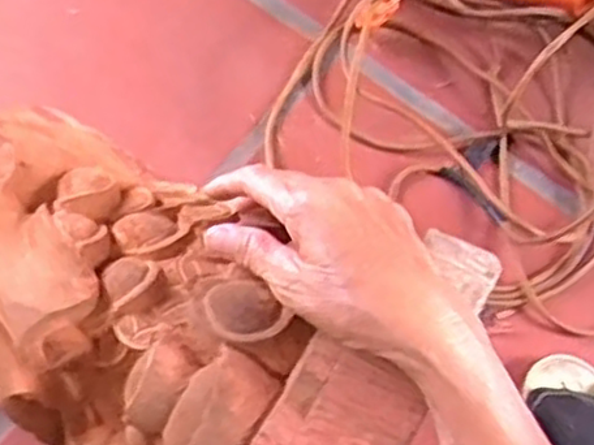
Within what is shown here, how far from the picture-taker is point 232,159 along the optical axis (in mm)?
788

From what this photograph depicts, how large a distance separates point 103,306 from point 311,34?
0.438 meters

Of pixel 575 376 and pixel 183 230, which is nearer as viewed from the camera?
pixel 183 230

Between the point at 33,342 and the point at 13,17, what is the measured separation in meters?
0.468

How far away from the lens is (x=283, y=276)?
415 mm

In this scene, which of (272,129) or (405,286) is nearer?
(405,286)

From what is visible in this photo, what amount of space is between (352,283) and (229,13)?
1.626 ft

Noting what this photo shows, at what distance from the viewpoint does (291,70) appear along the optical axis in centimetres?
80.6

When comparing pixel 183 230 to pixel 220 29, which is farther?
pixel 220 29

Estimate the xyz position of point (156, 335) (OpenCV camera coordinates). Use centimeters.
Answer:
(-7.5, 6.0, 45.2)

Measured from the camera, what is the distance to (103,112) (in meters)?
0.794

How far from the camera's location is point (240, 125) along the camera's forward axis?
0.802 m

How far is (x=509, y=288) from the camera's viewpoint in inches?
29.33

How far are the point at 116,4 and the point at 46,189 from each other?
14.59 inches

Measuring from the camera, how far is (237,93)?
80.7 cm

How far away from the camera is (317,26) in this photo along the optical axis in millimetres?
827

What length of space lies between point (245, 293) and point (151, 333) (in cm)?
5.8

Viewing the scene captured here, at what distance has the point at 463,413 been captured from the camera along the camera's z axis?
0.381 m

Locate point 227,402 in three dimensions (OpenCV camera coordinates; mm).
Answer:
(-34, 88, 415)

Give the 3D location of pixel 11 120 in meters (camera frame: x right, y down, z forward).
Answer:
(-0.173, -0.061, 0.515)

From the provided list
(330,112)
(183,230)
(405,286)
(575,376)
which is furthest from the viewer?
(330,112)

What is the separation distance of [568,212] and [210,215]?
1.364 ft

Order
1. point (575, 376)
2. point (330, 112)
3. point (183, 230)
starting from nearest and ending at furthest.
point (183, 230), point (575, 376), point (330, 112)
